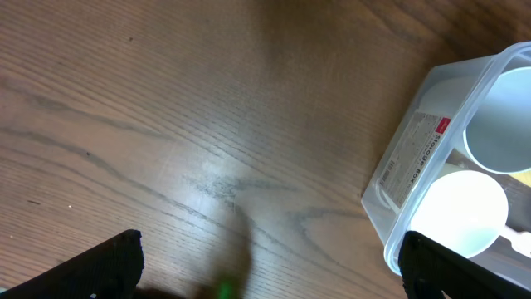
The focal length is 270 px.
Q1. i need the depth for the container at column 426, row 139
No need to be exact.
A1. 8 inches.

Q2. Measure the sideways offset of the container from the jaws. No need to be exact.
A2. Right: 5 inches.

